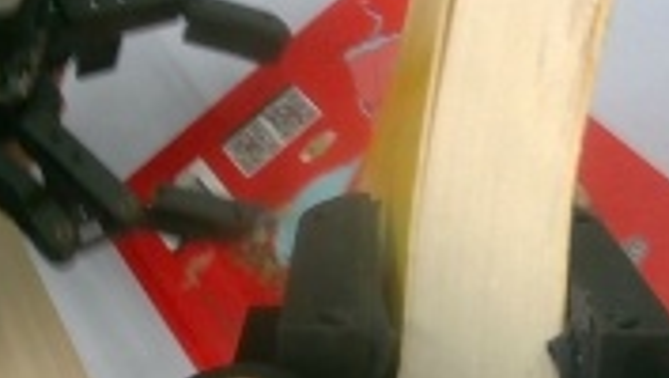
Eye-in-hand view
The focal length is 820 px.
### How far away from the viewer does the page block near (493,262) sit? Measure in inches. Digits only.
3.1

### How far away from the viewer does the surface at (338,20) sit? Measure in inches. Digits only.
14.4

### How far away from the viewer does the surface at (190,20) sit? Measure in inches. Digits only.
12.6

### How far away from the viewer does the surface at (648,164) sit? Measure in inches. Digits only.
11.4

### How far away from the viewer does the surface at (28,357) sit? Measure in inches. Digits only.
15.0

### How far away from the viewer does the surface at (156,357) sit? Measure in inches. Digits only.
13.1

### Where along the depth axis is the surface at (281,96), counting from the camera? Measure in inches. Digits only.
14.1

